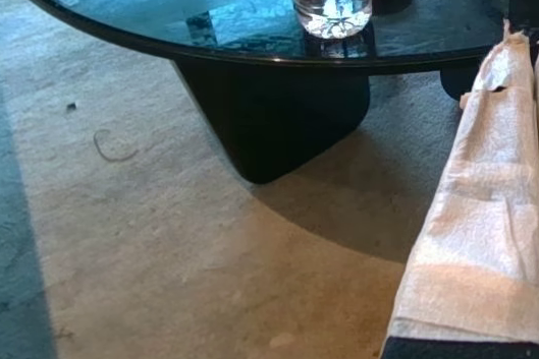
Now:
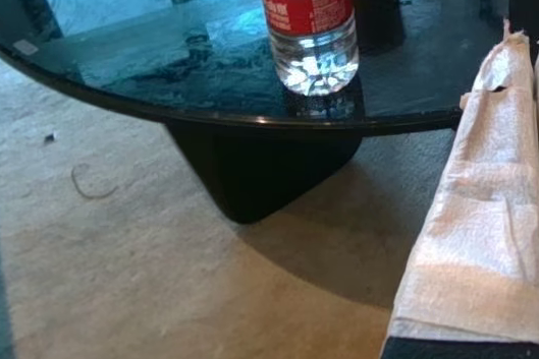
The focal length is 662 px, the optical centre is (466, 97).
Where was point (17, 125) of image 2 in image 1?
[40, 95]
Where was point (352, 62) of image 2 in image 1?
[365, 11]
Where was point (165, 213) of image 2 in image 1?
[183, 174]
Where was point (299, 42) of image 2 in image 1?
out of view
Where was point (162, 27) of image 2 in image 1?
out of view
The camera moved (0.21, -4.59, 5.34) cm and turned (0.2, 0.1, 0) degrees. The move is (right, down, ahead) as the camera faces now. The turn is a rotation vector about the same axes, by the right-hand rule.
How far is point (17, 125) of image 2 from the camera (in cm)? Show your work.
Match in image 1: (40, 95)
Lens distortion: small
With the camera's turn undone = (40, 95) rotated by (-0.2, -0.1, 0) degrees = (38, 97)
Parallax in y = 97 - 125 = -28 px
Pixels from centre = 97 - 97 = 0 px
Depth = (focal length * move down - pixels from centre * move ahead) / parallax = (662 * (-4.59) - 0 * 5.34) / (-28) = (-3038.58 - 0) / (-28) = -3038.58 / (-28) = 108.5 cm
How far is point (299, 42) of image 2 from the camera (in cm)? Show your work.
Match in image 1: out of view, so can't triangulate
Depth ~ 46.5 cm
